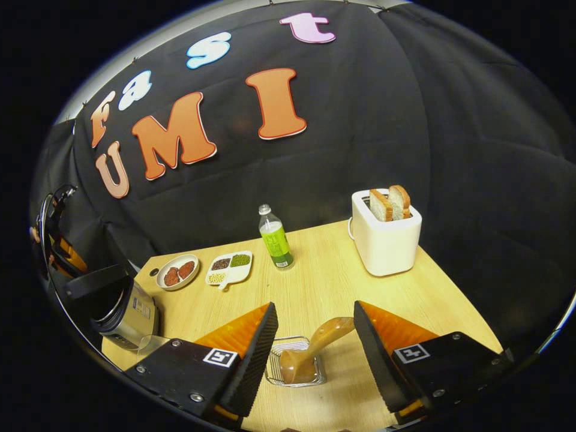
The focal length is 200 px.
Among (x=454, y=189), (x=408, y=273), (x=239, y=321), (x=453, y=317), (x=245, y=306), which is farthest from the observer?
(x=454, y=189)

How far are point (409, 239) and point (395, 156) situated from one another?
1.443 feet

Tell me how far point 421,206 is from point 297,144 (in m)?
0.609

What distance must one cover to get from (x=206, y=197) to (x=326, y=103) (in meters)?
0.589

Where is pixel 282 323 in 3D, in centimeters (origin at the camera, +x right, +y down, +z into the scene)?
(-1.9, 26.5, 36.4)

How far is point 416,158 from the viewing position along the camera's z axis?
0.608 m

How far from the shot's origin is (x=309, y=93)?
20.81 inches

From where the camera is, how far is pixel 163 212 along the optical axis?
74.6cm

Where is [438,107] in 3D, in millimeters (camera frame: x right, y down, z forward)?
(525, -462, 431)

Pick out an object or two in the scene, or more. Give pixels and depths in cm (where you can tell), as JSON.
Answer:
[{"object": "wire chopstick holder", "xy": [276, 363]}, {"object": "white toaster", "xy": [384, 246], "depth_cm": 35.8}, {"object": "wooden spoon", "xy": [324, 339], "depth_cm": 15.3}, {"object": "green bottle", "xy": [276, 243], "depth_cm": 49.8}, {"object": "rice cooker", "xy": [130, 312]}]

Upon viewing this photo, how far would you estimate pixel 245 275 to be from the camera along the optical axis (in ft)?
1.767

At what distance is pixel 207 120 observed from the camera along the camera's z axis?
22.44 inches

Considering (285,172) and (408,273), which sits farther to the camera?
(285,172)

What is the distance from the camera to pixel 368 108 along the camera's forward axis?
0.540 metres

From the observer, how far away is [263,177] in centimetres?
67.8

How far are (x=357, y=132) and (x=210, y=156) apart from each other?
1.752 ft

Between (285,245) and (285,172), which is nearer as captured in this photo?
(285,245)

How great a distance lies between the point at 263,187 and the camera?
2.281 ft
